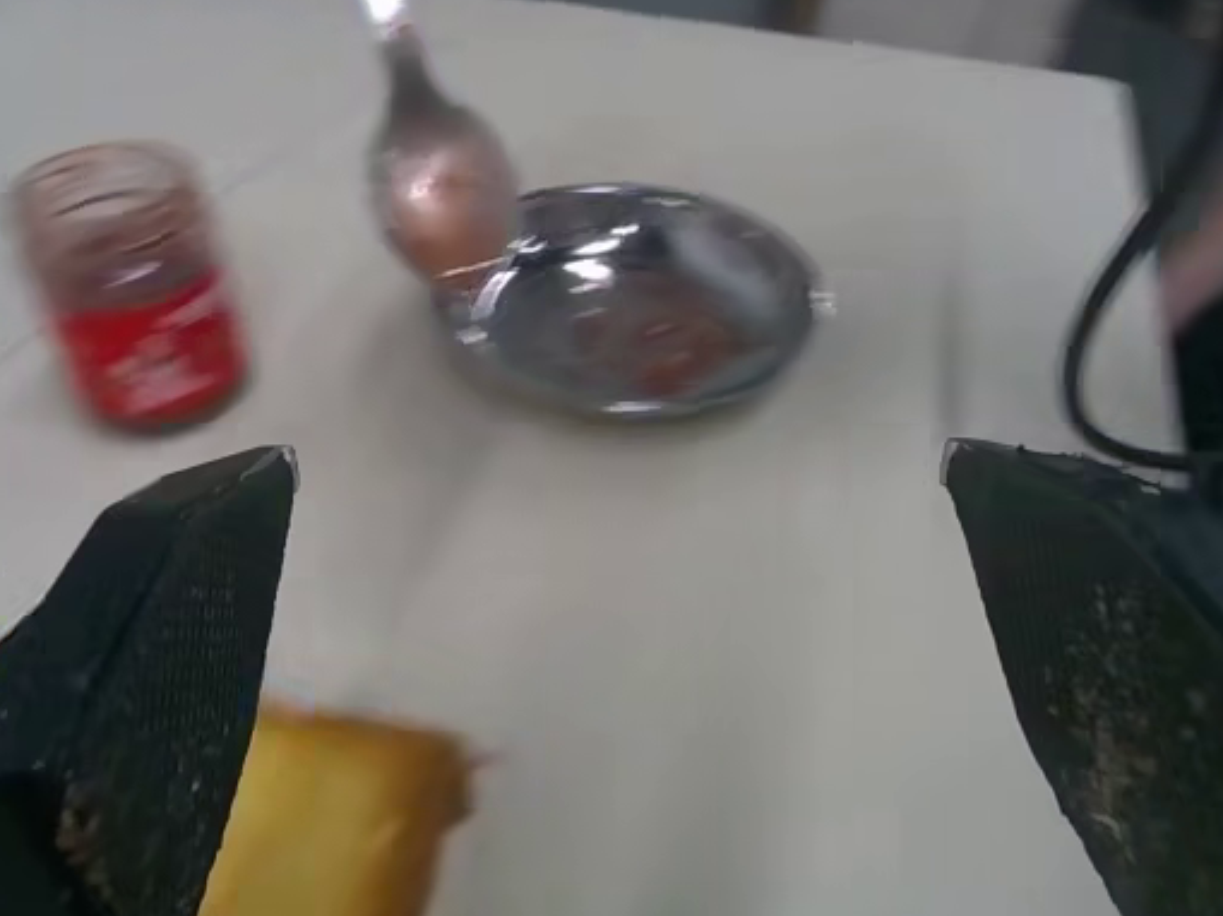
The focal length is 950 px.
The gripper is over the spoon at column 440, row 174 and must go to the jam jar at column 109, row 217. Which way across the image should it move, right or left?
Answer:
Left.
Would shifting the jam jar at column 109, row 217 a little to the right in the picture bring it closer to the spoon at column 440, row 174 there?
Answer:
Yes.
